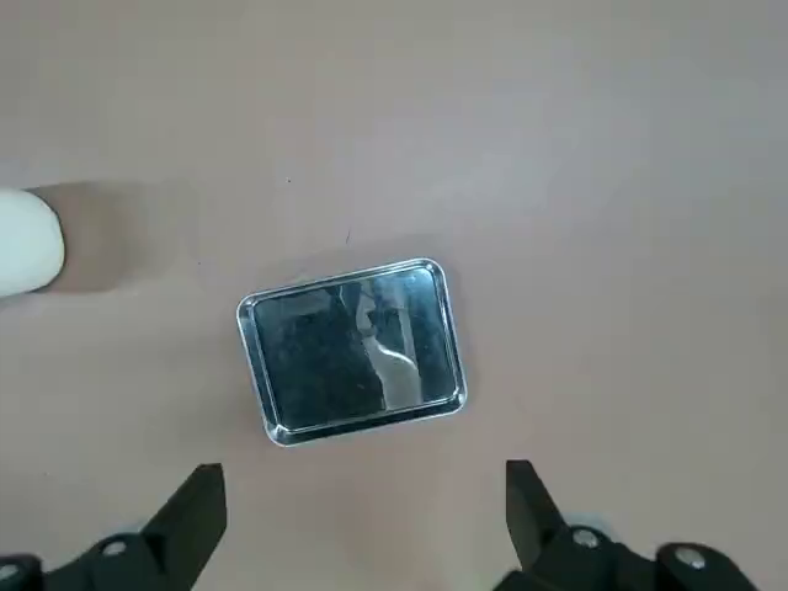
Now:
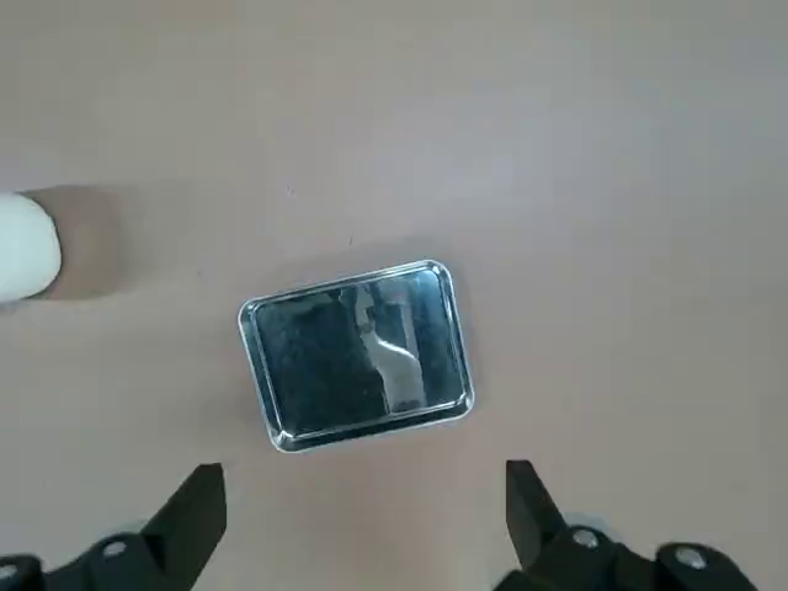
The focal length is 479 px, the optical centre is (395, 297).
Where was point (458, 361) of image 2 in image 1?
[452, 358]
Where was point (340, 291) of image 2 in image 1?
[338, 287]
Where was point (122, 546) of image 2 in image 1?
on the gripper
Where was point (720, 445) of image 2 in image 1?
[710, 442]
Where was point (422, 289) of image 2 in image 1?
[418, 287]
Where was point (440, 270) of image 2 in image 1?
[434, 268]
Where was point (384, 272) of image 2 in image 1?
[380, 270]
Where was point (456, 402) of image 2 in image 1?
[449, 398]
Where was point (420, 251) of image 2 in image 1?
[416, 249]
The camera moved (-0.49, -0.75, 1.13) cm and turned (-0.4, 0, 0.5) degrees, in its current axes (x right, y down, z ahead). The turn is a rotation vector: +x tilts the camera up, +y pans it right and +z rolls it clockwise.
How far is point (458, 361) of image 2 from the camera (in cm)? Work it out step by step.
Match in image 1: (452, 358)
Lens distortion: small
Corrected for the turn = (452, 358) rotated by (0.4, 0, -0.5) degrees = (452, 354)
Parallax in y = 354 - 361 = -7 px, too small to triangulate
Depth ~ 60.2 cm
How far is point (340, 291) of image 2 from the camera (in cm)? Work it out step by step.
Match in image 1: (338, 287)
Lens distortion: small
Corrected for the turn = (338, 287) rotated by (0.4, 0, -0.5) degrees = (338, 284)
Parallax in y = 284 - 291 = -7 px, too small to triangulate
Depth ~ 58.8 cm
